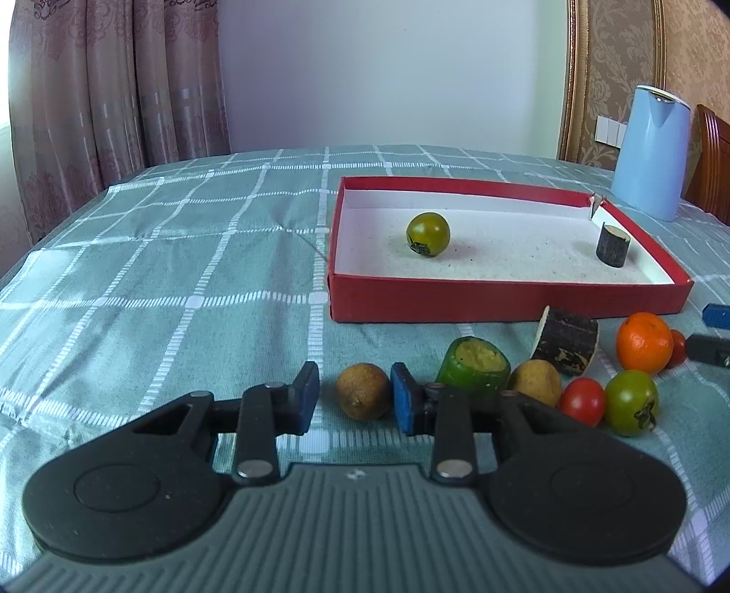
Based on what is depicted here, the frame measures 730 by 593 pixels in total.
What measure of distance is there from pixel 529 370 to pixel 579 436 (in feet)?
0.294

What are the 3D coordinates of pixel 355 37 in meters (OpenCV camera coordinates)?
(0.000, -0.853, 0.926)

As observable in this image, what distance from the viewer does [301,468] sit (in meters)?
0.061

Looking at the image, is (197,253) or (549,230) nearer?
(197,253)

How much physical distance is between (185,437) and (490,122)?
1.226 metres

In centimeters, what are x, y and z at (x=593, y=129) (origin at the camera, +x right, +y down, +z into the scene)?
(78.5, -52.6, 82.5)

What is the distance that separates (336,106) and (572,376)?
1.174 m

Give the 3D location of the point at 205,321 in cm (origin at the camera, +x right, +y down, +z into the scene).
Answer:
(-9.9, 2.1, 20.8)

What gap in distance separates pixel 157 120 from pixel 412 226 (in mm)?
942

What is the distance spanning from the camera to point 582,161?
2.946ft

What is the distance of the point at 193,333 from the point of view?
19.8 centimetres

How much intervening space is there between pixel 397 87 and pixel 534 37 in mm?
532

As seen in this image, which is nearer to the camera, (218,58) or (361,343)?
(361,343)

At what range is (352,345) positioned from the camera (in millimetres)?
194

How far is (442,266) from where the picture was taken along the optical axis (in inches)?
10.24

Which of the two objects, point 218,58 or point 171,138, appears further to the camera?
point 218,58

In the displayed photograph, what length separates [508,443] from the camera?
2.80 inches

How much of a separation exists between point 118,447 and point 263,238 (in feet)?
0.853

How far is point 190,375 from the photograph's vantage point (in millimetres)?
170

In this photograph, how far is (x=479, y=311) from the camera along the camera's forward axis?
0.199m

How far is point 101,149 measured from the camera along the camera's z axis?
0.636 m

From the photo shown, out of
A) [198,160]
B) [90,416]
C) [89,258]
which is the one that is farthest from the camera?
[198,160]

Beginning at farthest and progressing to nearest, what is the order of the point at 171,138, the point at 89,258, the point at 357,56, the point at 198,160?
the point at 357,56, the point at 171,138, the point at 198,160, the point at 89,258
